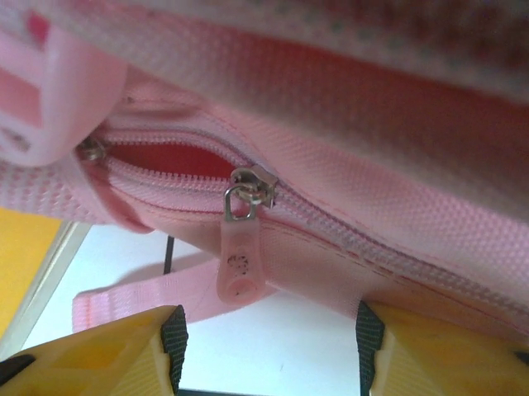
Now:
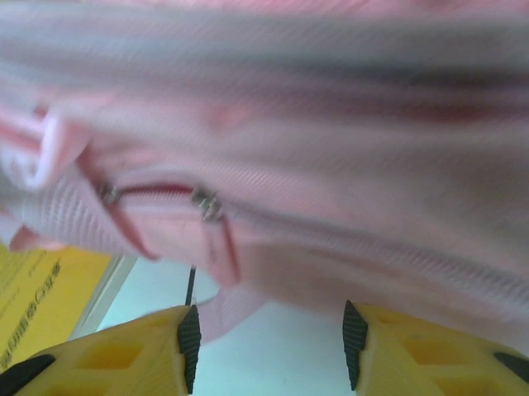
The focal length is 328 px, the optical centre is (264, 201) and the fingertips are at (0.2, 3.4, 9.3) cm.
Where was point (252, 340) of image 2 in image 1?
[250, 321]
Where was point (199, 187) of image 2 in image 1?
[250, 169]
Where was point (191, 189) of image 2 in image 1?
[233, 167]
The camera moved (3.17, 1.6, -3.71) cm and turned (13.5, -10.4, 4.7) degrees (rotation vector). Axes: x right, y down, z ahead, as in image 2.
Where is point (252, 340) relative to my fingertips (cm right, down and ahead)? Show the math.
Match in image 1: (250, 321)
Lens distortion: small
With the camera's turn undone = (250, 321) rotated by (-13.5, 10.4, -4.7) degrees = (327, 420)
Shift in y = 420 - 340 = 80 px
Pixels from centre = 420 - 201 = 219 px
Depth = (focal length * move down - pixels from centre * move ahead) / shift = (328 * 1.6 - 219 * (-3.71)) / 80 = (524.8 - (-812.49)) / 80 = 1337.29 / 80 = 16.7 cm
Right of the camera = (x - centre x) * depth / focal length = (252 - 264) * 16.7 / 328 = -0.6 cm
Down from the camera = (y - centre y) * depth / focal length = (340 - 201) * 16.7 / 328 = 7.1 cm
Offset = (right, down, depth) - fingertips = (-0.6, 7.1, 16.7) - (0.2, 3.4, 9.3) = (-0.8, 3.7, 7.4) cm
Between the fingers? no
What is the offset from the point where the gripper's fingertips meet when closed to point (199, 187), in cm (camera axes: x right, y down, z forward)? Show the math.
Match in image 1: (250, 169)
Lens distortion: small
With the camera's turn undone = (250, 169) rotated by (-13.5, 10.4, -4.7) degrees = (311, 246)
Shift in x = 311 - 199 = 112 px
Pixels from centre = 311 - 264 = 47 px
Depth = (focal length * move right - pixels from centre * move ahead) / shift = (328 * 3.17 - 47 * (-3.71)) / 112 = (1039.76 - (-174.37)) / 112 = 1214.13 / 112 = 10.8 cm
Right of the camera = (x - centre x) * depth / focal length = (199 - 264) * 10.8 / 328 = -2.1 cm
Down from the camera = (y - centre y) * depth / focal length = (187 - 201) * 10.8 / 328 = -0.5 cm
Offset = (right, down, depth) - fingertips = (-2.1, -0.5, 10.8) - (0.2, 3.4, 9.3) = (-2.3, -3.9, 1.5) cm
Between the fingers? no
